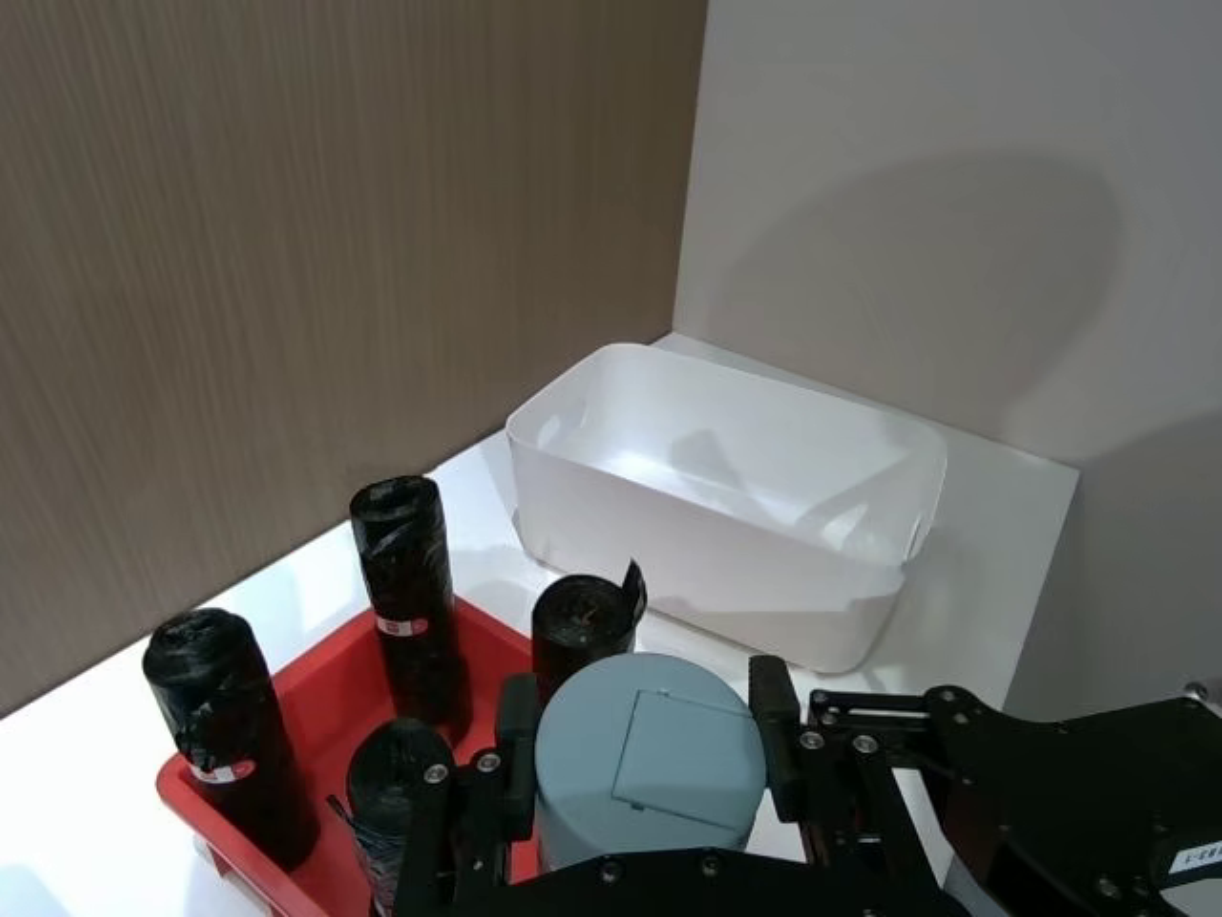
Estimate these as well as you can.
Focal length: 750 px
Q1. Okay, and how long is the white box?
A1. 331 mm

